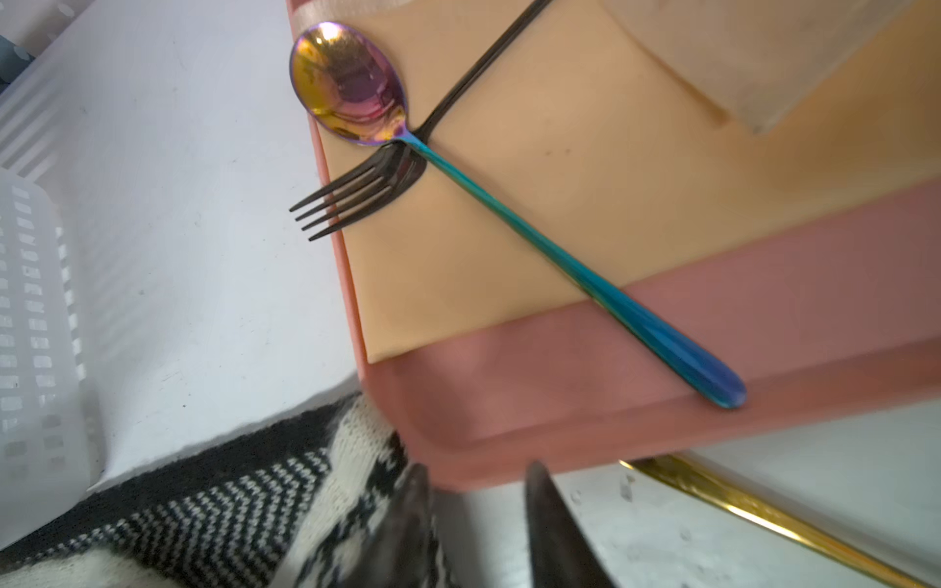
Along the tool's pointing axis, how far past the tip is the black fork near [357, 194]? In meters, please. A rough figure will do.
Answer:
Approx. 0.09 meters
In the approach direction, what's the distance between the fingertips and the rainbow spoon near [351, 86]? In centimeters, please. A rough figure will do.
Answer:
Approx. 10 centimeters
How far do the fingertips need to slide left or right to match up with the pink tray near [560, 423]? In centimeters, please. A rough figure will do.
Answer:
Right 3 centimeters
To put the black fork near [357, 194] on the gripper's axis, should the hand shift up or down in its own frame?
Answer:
Up
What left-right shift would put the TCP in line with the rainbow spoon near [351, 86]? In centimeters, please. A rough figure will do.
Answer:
Left 5 centimeters
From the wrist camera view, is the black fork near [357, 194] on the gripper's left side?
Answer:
Yes
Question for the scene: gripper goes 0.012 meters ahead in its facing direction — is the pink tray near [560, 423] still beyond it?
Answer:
Yes
